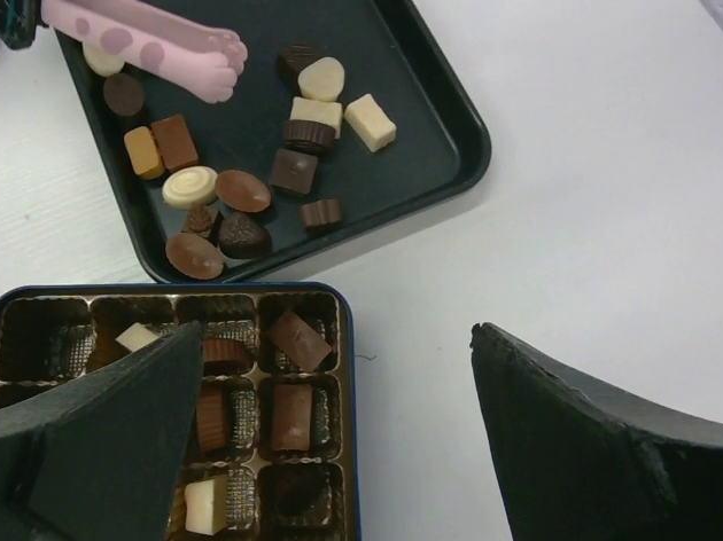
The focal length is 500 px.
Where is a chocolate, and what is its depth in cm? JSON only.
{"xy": [240, 188], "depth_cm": 31.2}
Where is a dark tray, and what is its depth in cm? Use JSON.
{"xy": [385, 182], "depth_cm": 33.9}
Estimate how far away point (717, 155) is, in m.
0.368
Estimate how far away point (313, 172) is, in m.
0.321
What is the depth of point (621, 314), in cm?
32.7
